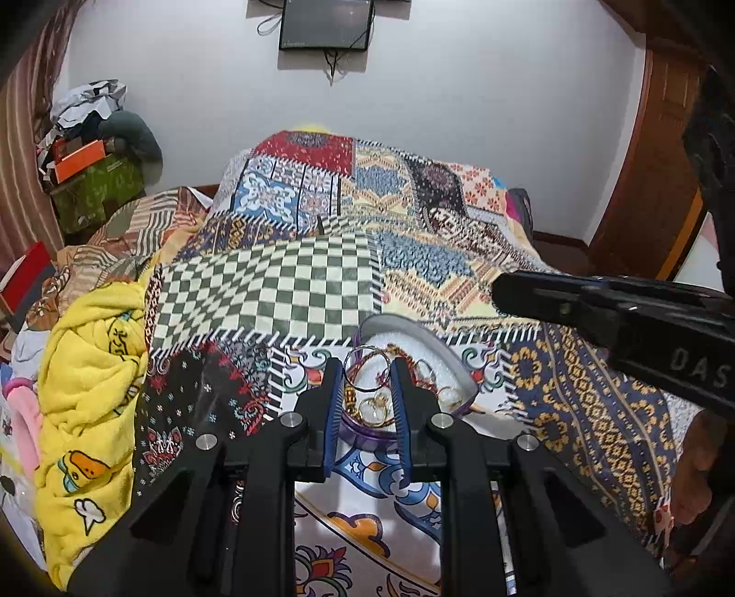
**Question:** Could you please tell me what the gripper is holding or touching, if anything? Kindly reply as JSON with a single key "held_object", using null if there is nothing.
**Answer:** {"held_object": "thin metal ring or bangle"}

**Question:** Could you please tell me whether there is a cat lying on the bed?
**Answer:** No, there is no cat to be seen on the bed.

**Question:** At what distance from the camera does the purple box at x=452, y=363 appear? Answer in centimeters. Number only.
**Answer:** 20.4

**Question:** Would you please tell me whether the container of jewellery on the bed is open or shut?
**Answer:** The container is open, with the jewellery inside it visible.

